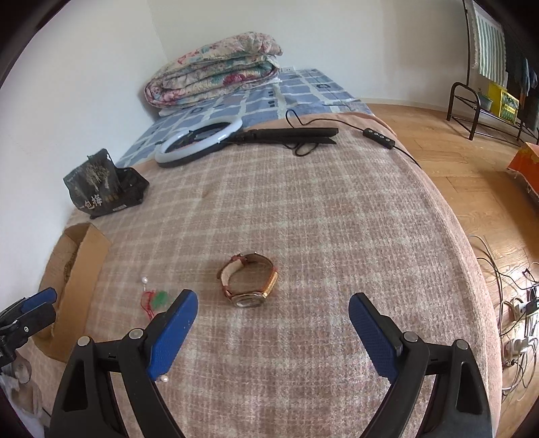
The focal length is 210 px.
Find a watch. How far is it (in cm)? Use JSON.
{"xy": [253, 298], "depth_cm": 19.3}
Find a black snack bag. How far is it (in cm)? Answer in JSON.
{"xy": [101, 189], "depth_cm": 33.9}
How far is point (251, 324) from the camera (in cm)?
19.2
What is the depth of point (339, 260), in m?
0.214
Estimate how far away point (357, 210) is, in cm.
24.7
